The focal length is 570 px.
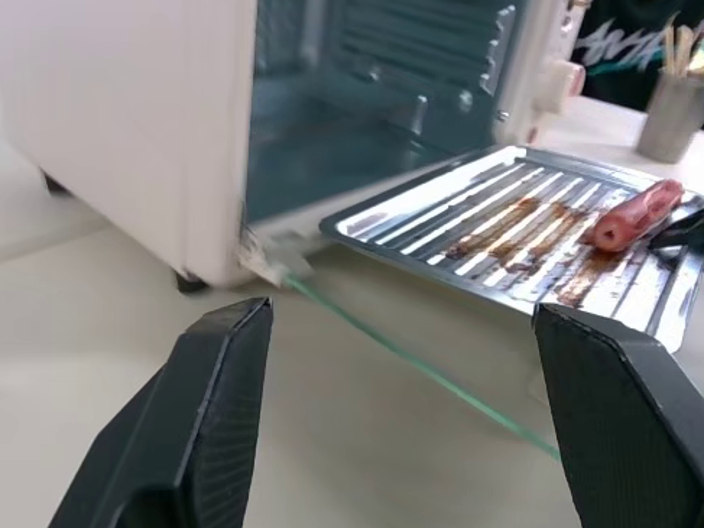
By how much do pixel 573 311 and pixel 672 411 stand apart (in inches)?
1.25

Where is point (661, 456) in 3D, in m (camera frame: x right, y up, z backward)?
(0.035, -0.022, -0.062)

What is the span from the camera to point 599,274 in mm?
277

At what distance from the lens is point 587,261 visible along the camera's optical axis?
28.3 centimetres

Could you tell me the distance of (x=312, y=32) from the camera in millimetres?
532

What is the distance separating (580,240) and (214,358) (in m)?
0.270

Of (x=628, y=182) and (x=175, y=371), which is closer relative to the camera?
(x=175, y=371)

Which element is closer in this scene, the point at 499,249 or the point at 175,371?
the point at 175,371

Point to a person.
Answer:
(655,6)

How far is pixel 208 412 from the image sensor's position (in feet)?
0.214

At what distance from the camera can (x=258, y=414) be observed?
3.44 inches

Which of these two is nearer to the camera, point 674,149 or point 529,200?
point 529,200

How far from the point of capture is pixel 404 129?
0.505m

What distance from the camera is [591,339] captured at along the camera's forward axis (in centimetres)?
8.0

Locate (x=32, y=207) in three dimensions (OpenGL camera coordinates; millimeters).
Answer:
(-181, 32, -326)

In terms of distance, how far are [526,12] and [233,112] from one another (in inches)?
11.11

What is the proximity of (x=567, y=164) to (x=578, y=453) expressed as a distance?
0.369 m

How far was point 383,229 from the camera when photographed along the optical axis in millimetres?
270
